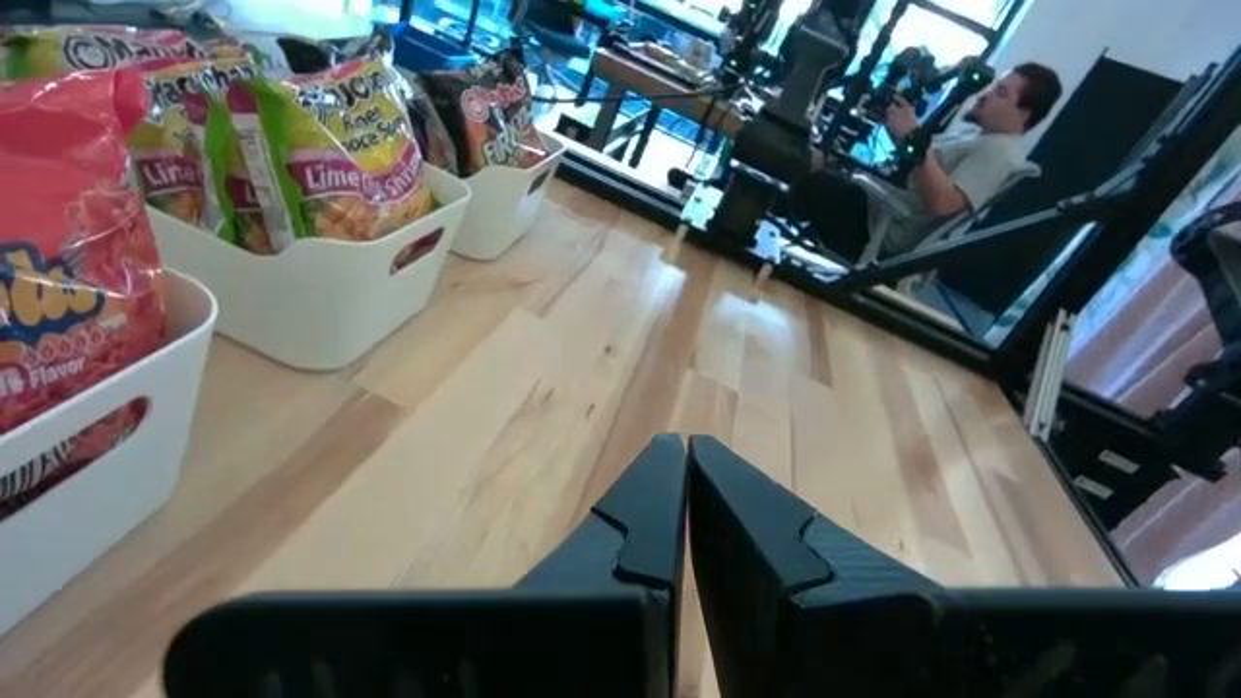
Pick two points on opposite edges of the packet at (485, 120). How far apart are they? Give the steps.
Actual size ≈ 7.0 cm
Endpoints: (470, 66), (498, 163)
Size in pixels = √((498 − 470)² + (163 − 66)²) = 101 px
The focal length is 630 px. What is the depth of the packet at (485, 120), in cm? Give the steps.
Depth = focal length × actual size / size in pixels = 630 × 7.0 / 101 = 43.7 cm
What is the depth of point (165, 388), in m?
0.197
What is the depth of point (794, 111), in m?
0.675
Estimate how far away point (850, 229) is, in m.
2.579
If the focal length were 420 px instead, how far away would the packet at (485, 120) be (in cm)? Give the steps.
Depth = focal length × actual size / size in pixels = 420 × 7.0 / 101 = 29.1 cm
